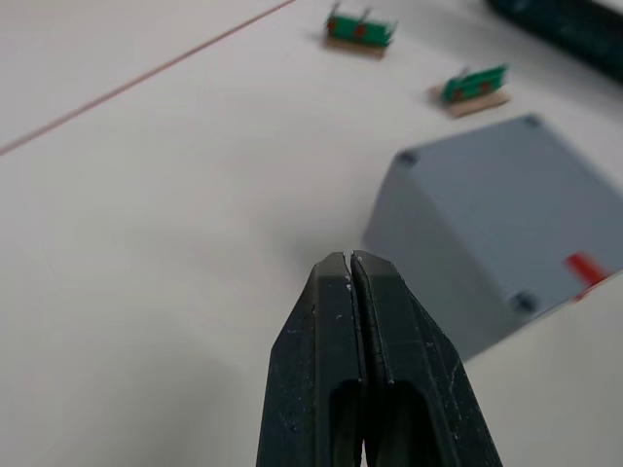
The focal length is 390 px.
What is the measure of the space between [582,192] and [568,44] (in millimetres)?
238

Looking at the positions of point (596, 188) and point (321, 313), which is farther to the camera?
point (596, 188)

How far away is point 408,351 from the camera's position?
0.200 feet

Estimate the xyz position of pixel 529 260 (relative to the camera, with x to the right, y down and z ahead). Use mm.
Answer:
(68, 9, 120)

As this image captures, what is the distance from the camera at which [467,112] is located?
0.249 m

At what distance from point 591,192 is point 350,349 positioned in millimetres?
131

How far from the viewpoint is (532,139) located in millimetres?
155

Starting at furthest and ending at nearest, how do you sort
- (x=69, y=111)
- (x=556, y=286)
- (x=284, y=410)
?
(x=69, y=111)
(x=556, y=286)
(x=284, y=410)

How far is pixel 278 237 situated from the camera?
18.0 cm

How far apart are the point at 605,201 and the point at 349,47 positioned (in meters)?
0.196

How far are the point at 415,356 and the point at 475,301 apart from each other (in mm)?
74

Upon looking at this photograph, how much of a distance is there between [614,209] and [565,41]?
0.241 m

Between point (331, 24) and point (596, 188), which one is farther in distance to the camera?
point (331, 24)

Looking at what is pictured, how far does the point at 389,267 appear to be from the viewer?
0.079 m

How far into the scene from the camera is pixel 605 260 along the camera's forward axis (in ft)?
0.404

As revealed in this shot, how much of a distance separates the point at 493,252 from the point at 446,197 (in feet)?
0.078

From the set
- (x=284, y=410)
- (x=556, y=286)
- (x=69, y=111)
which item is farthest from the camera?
(x=69, y=111)

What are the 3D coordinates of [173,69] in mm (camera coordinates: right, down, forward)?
(-88, -104, 242)

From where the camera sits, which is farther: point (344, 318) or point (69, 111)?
point (69, 111)

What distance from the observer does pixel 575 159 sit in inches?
6.00

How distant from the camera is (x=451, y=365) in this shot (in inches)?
2.44

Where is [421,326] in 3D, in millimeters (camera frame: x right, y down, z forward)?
(19, 16, 66)

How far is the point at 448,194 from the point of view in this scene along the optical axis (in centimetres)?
13.1
